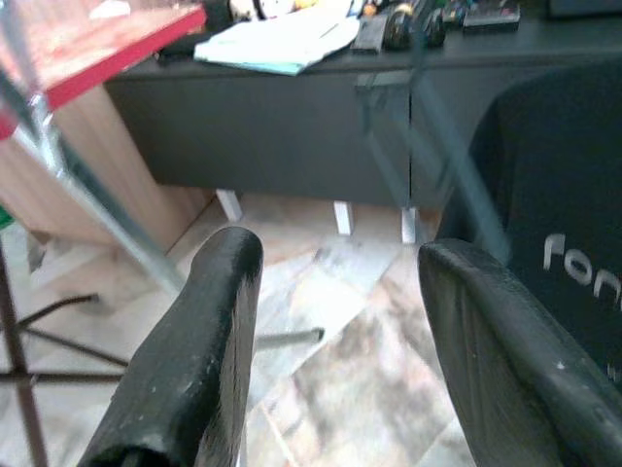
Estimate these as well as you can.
Q: Which is farther from the spot the photo was taken from, the point at [190, 58] or the point at [127, 158]?
A: The point at [127, 158]
Q: Which sits in front relative to the camera, the point at [406, 37] or the point at [345, 406]?
A: The point at [406, 37]
Q: Estimate the distance between the camera and the point at [255, 88]. Use centimetres.
A: 86.0 cm
Q: At what distance from the camera does the point at [113, 165] appear (centimetres)?
A: 110.6 cm
Q: Find the depth of the point at [489, 239]. Use centimetres.
A: 36.9 cm
Q: Quick check: how far is the point at [255, 88] from the point at [127, 158] (centimetres)?
A: 51.1 cm
